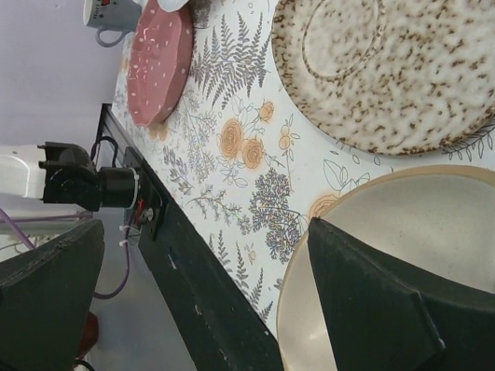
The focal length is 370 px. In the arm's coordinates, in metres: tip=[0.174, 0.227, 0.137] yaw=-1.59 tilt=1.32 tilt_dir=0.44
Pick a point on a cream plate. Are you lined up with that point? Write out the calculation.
Cream plate: at (435, 217)
Spot straight below the gripper: (368, 232)
Gap right in the picture ≈ 0.036 m
Gap up in the picture ≈ 0.006 m
Picture right, in the arm's axes = (cos(yaw), sin(yaw)) = (cos(-1.59), sin(-1.59)) = (-0.019, -1.000)
Picture up, in the arm's axes = (-sin(yaw), cos(yaw)) = (1.000, -0.019)
Move = gap right * picture right + gap up * picture up = 0.036 * (-0.019, -1.000) + 0.006 * (1.000, -0.019) = (0.005, -0.036) m
New position = tip + move = (0.174, 0.227) + (0.005, -0.036) = (0.179, 0.191) m
Distance to move = sqrt(0.005^2 + (-0.036)^2) = 0.036 m
Lined up (within 0.02 m)? 0.036 >= 0.02, so no
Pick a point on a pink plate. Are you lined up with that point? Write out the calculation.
Pink plate: at (162, 47)
Spot straight below the gripper: (368, 232)
Gap right in the picture ≈ -0.318 m
Gap up in the picture ≈ 0.274 m
Picture right, in the arm's axes = (cos(yaw), sin(yaw)) = (cos(-1.59), sin(-1.59)) = (-0.019, -1.000)
Picture up, in the arm's axes = (-sin(yaw), cos(yaw)) = (1.000, -0.019)
Move = gap right * picture right + gap up * picture up = -0.318 * (-0.019, -1.000) + 0.274 * (1.000, -0.019) = (0.280, 0.313) m
New position = tip + move = (0.174, 0.227) + (0.280, 0.313) = (0.454, 0.540) m
Distance to move = sqrt(0.280^2 + 0.313^2) = 0.420 m
Lined up (within 0.02 m)? 0.420 >= 0.02, so no
